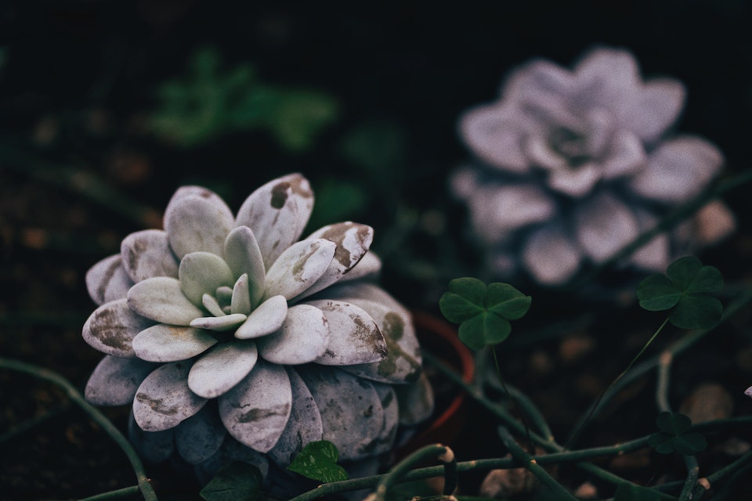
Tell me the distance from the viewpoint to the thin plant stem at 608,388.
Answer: The scene depth at the thin plant stem at 608,388 is 10.1 inches.
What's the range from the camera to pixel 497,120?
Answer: Looking through the camera, pixel 497,120 is about 14.1 inches away.
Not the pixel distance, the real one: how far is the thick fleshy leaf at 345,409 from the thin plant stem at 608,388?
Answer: The straight-line distance between the thick fleshy leaf at 345,409 and the thin plant stem at 608,388 is 2.9 inches.
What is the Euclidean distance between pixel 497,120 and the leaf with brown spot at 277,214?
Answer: The real-world distance between pixel 497,120 and the leaf with brown spot at 277,214 is approximately 4.9 inches.
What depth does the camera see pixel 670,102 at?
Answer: Pixel 670,102 is at a depth of 13.4 inches.
